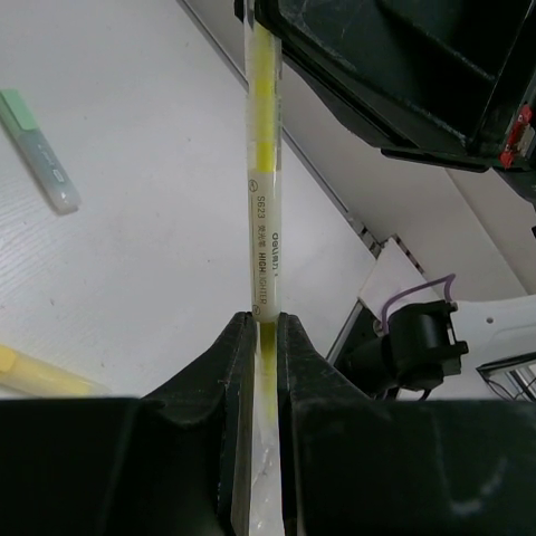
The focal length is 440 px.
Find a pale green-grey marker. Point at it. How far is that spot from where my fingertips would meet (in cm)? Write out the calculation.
Where the fingertips would meet: at (269, 322), depth ~ 14.9 cm
Pale green-grey marker: at (34, 150), depth ~ 37.7 cm
Forward = object depth - fingertip depth = 37.7 - 14.9 = 22.8 cm
Right of the fingertips ~ -21.4 cm
Down from the fingertips ~ -12.4 cm
Distance = sqrt(forward**2 + right**2 + down**2) = sqrt(22.8**2 + (-21.4)**2 + (-12.4)**2) = 33.6 cm
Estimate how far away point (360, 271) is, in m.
0.668
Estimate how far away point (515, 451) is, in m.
0.032
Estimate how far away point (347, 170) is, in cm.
74.5
